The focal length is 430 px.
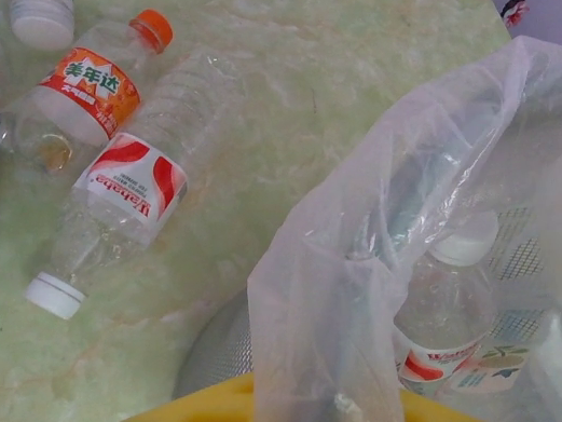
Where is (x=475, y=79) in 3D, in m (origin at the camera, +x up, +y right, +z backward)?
(0.032, 0.047, -0.101)

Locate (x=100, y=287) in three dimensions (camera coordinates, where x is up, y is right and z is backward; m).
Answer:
(-0.057, -0.133, -0.314)

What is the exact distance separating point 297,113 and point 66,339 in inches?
11.01

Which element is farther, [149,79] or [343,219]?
[149,79]

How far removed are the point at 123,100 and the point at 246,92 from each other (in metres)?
0.132

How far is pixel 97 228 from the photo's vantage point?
0.278 meters

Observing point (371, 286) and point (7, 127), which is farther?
point (7, 127)

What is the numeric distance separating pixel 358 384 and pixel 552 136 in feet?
0.322

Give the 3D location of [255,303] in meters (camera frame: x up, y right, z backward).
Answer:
(-0.016, -0.004, -0.073)

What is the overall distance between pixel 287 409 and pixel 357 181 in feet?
0.143

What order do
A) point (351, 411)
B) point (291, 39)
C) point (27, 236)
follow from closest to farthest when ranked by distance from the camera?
point (351, 411) < point (27, 236) < point (291, 39)

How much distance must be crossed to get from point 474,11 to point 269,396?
25.90 inches

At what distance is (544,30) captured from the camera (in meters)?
0.623

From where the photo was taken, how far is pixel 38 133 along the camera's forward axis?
282 mm

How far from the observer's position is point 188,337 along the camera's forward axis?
0.325 m

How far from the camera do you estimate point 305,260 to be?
72mm

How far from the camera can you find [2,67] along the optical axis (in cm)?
33.4

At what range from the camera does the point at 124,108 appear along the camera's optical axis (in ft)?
1.027

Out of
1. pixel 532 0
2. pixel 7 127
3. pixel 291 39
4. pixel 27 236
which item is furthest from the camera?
pixel 532 0

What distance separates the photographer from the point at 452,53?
54.0cm

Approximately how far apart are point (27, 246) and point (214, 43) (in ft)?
0.795

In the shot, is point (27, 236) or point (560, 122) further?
point (27, 236)

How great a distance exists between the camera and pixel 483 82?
10.0 cm
